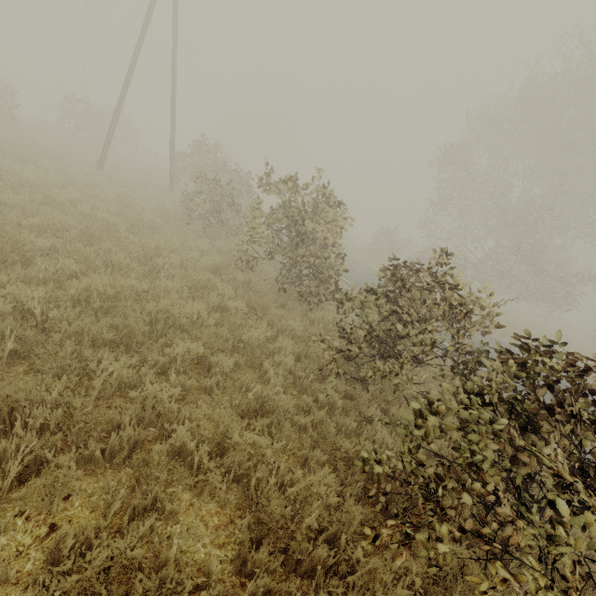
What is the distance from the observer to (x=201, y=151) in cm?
1644

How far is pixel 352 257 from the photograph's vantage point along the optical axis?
22.2 m

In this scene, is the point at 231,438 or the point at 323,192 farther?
the point at 323,192

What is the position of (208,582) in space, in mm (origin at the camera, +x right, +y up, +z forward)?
(-709, -2245, 2352)

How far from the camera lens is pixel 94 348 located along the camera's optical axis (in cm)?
432

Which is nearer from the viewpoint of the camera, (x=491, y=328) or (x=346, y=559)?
(x=346, y=559)

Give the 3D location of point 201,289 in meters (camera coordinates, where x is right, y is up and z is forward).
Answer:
(-2.33, 0.21, 7.21)

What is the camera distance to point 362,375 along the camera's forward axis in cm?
588

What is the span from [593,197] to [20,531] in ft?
103

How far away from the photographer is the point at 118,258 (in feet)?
20.0

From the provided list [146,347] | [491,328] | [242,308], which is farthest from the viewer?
[242,308]

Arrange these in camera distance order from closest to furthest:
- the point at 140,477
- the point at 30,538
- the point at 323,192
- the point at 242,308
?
the point at 30,538, the point at 140,477, the point at 242,308, the point at 323,192

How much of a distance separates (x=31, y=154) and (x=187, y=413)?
553 inches

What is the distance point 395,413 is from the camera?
4.88 meters

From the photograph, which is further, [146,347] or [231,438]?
[146,347]

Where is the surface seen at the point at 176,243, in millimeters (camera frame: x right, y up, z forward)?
(-3623, 1624, 8883)

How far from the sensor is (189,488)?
3057 mm

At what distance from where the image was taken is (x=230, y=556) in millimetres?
2662

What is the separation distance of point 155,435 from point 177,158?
57.8ft

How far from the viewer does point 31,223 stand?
243 inches

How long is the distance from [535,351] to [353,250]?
22600 mm

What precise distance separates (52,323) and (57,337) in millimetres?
908
